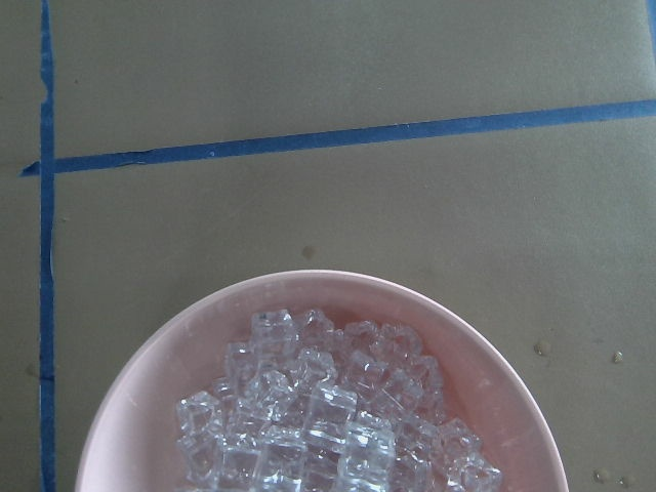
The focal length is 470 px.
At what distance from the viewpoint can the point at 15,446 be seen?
11.97 inches

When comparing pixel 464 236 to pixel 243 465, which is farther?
pixel 464 236

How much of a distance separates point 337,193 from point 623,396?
0.211 m

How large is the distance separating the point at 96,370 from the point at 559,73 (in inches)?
13.92

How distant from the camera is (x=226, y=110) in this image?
317mm

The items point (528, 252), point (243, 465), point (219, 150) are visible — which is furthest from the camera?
point (219, 150)

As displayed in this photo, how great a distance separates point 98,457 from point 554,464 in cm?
19.0

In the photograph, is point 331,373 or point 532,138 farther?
point 532,138

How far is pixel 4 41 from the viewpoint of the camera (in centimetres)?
33.4

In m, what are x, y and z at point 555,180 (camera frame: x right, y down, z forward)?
(0.141, -0.040, 0.297)

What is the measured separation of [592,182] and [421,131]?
11.1 centimetres

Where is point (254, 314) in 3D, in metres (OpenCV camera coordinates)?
(-0.038, 0.036, 0.245)

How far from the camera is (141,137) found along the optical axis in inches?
12.56

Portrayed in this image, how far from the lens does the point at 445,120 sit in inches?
12.03

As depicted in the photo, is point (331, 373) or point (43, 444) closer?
point (331, 373)

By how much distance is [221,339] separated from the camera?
0.247 metres

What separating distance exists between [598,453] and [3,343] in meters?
0.380

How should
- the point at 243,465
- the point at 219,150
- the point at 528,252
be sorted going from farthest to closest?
the point at 219,150 > the point at 528,252 > the point at 243,465

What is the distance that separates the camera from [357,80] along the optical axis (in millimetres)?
312

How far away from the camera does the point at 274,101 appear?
31.5cm

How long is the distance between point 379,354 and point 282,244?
0.097 m

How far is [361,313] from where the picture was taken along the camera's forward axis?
249 mm

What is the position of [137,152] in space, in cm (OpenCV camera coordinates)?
(-12.9, -6.2, 31.8)
